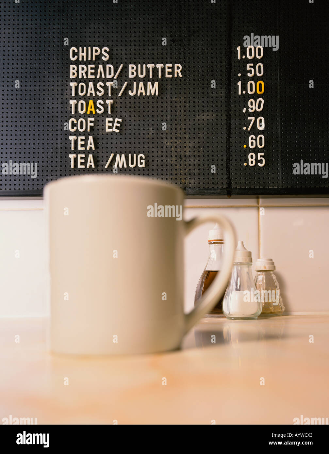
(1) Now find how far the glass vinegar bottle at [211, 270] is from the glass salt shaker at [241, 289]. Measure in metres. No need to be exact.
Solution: 0.09 m
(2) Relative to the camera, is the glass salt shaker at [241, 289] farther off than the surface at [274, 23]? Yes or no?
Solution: no
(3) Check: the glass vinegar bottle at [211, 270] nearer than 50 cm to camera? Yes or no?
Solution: no
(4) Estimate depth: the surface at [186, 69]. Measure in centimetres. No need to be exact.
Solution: 106 cm
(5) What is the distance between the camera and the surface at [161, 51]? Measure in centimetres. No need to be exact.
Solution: 107 cm
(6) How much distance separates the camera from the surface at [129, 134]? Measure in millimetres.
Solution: 1055 mm
